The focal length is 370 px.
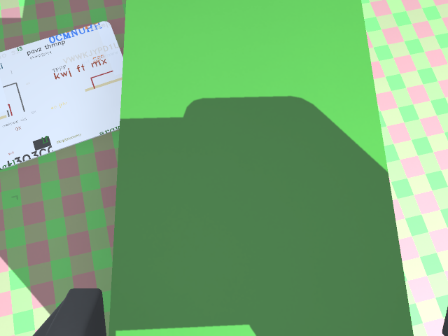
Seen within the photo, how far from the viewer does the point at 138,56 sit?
88 millimetres

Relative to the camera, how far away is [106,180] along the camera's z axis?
14.8 cm

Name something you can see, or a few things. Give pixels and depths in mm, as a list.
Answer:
- card (25, 102): 153 mm
- block (252, 175): 83 mm

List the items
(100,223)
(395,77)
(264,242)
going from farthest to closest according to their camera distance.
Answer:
(395,77)
(100,223)
(264,242)

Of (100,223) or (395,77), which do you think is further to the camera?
(395,77)

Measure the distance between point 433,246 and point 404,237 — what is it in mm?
12

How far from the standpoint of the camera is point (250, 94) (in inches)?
3.48

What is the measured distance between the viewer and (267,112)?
3.45 inches

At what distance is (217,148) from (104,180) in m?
0.081

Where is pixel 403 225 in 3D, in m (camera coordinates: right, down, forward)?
(0.074, 0.023, 0.156)

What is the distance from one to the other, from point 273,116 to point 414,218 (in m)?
0.102

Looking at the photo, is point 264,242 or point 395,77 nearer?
point 264,242

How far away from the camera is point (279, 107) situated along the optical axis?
3.47 inches

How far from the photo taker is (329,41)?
0.095 metres

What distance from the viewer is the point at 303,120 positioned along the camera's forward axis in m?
0.088

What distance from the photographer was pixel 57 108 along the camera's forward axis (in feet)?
0.505

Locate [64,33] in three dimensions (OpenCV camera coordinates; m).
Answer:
(-0.074, -0.062, 0.164)
